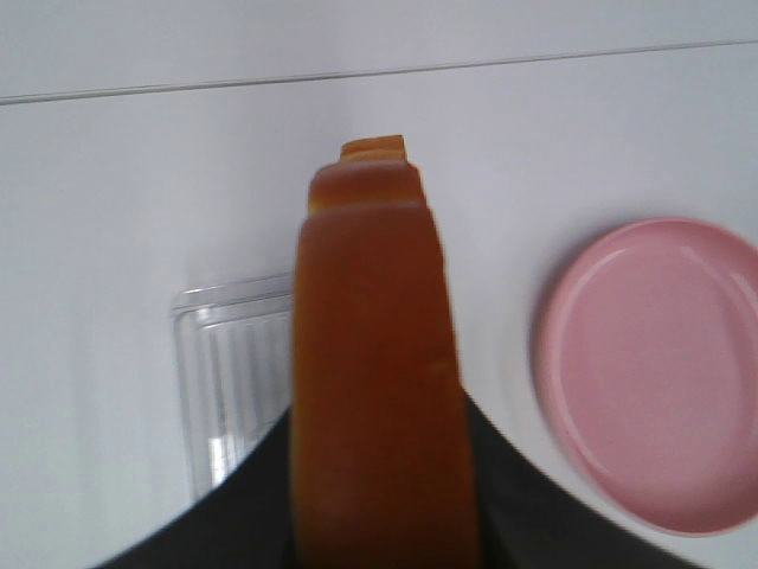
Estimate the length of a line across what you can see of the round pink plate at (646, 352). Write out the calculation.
Physical size ≈ 19.3 cm
Edges: (646, 221), (646, 519)
Size in the image = 519 − 221 = 298 px
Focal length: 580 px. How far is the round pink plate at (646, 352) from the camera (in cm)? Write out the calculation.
Depth = focal length × physical size ÷ size in the image = 580 × 19.3 ÷ 298 = 37.6 cm
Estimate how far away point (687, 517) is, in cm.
37.6
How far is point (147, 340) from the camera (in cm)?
36.1
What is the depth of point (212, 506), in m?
0.07
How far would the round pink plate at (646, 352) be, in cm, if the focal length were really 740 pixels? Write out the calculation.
Depth = focal length × physical size ÷ size in the image = 740 × 19.3 ÷ 298 = 47.9 cm
